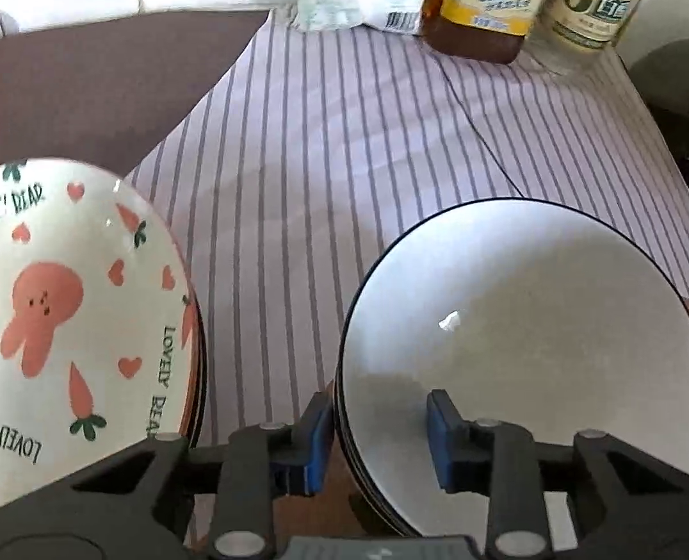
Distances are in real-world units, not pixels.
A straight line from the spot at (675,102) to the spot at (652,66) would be 0.07 m long.
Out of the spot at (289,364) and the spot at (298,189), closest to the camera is the spot at (289,364).
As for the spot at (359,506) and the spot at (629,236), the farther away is the spot at (629,236).
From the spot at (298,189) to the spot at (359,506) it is 0.16 m.
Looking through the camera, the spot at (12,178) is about 0.19 m away.
